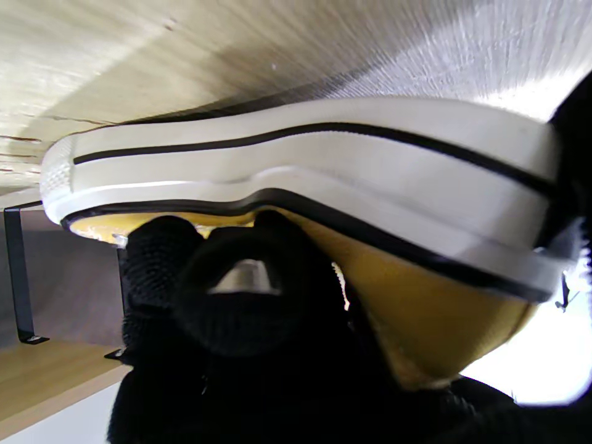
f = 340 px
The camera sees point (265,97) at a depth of 114 millimetres.
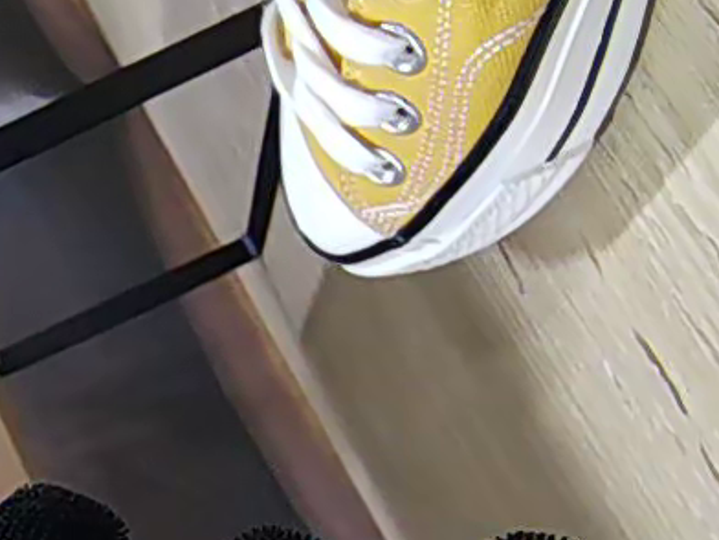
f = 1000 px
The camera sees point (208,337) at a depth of 600 millimetres.
